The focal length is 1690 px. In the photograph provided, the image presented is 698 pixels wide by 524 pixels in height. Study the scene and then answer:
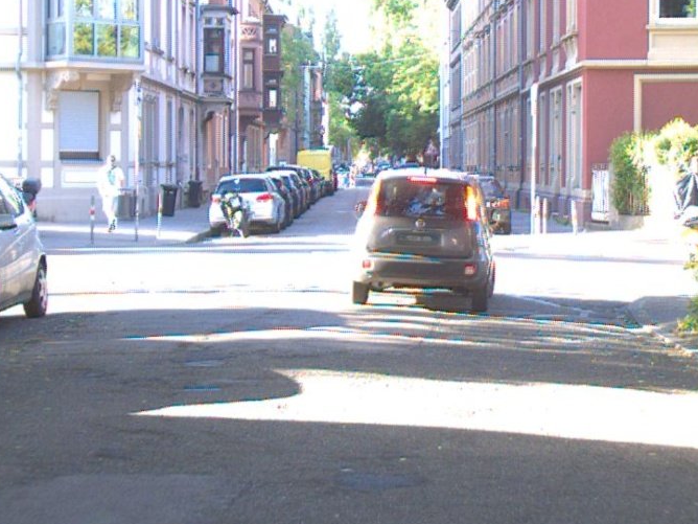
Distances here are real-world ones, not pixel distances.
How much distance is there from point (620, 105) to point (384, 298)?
74.9ft

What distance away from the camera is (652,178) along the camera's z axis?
3951 centimetres

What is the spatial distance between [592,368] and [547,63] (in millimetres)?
38483

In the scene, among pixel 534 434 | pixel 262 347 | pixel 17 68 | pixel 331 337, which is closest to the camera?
pixel 534 434

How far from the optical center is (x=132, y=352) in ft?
47.6

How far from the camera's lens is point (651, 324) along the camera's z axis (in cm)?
1842

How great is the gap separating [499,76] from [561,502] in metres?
61.0

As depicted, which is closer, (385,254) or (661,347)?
(661,347)

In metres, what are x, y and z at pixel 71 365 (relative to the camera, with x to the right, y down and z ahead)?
(-2.22, 0.79, 13.79)

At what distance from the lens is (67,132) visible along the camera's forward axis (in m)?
45.5

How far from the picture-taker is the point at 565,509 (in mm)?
7804

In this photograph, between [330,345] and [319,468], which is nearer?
[319,468]

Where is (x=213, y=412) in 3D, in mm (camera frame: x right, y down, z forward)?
(-860, 910, 10931)

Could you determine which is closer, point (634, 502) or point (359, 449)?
point (634, 502)

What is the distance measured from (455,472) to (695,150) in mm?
30204

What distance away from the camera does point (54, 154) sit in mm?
45109

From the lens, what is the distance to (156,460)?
9012 mm

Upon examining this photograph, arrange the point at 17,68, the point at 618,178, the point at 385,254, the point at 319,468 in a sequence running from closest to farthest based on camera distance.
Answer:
the point at 319,468
the point at 385,254
the point at 618,178
the point at 17,68

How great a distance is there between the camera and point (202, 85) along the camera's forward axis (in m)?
65.7

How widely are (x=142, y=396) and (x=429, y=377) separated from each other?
2390mm

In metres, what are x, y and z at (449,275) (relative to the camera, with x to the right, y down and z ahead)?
(1.13, 0.14, 18.95)

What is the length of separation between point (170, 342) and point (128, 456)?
6145mm

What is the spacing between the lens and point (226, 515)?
7422 millimetres
